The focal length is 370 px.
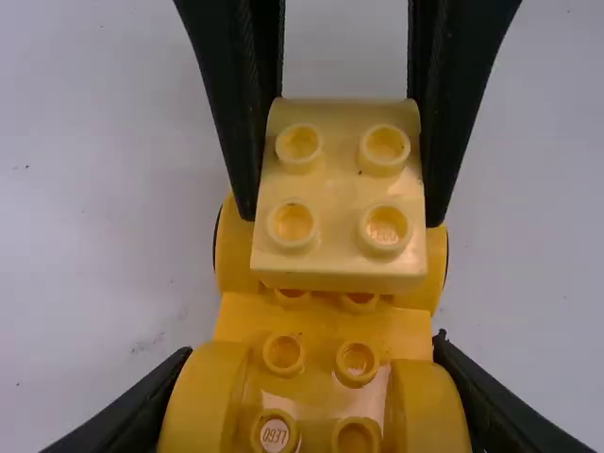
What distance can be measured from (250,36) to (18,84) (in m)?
0.152

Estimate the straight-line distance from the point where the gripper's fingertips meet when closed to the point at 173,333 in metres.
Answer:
0.042

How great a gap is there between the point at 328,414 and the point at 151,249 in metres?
0.077

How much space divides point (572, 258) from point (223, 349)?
11.5 centimetres

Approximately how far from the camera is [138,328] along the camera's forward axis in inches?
4.22

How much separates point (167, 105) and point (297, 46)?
6.7 centimetres

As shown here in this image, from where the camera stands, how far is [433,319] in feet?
0.361

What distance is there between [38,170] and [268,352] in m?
0.117

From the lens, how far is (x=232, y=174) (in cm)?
7.6

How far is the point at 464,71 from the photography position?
6.0 cm

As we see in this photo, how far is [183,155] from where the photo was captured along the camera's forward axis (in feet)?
0.460

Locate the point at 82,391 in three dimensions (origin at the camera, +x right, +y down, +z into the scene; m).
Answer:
(-0.062, 0.044, 0.099)

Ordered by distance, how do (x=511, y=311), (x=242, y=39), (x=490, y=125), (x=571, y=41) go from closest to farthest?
(x=242, y=39)
(x=511, y=311)
(x=490, y=125)
(x=571, y=41)

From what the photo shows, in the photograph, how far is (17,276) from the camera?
115 mm

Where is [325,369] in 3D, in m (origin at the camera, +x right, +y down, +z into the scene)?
(0.003, 0.031, 0.082)

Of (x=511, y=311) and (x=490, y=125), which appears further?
(x=490, y=125)

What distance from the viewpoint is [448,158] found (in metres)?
0.070

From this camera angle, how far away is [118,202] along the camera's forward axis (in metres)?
0.129

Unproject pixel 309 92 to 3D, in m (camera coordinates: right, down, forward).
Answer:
(0.000, -0.059, 0.158)

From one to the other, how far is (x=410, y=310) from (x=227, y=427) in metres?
0.048

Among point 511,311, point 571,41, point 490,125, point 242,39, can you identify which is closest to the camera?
point 242,39

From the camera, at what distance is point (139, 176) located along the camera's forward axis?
0.135m

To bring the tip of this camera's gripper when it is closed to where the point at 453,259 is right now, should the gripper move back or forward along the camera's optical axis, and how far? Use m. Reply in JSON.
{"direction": "forward", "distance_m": 0.026}

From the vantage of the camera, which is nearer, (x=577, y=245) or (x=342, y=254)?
(x=342, y=254)

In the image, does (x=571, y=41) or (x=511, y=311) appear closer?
(x=511, y=311)

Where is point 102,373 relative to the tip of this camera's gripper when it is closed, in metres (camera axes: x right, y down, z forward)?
(-0.058, 0.005, 0.006)

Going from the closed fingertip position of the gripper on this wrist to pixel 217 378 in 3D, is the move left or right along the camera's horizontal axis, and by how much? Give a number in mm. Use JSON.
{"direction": "left", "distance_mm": 19}
